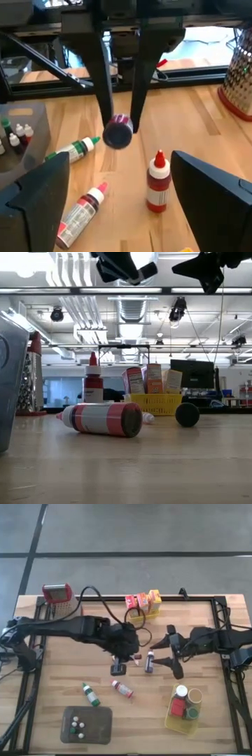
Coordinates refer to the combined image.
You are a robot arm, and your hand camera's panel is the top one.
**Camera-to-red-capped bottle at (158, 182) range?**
31.0 cm

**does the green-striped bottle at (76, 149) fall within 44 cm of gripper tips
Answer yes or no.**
yes

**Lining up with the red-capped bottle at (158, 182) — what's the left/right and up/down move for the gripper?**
6.4 cm right, 12.8 cm down

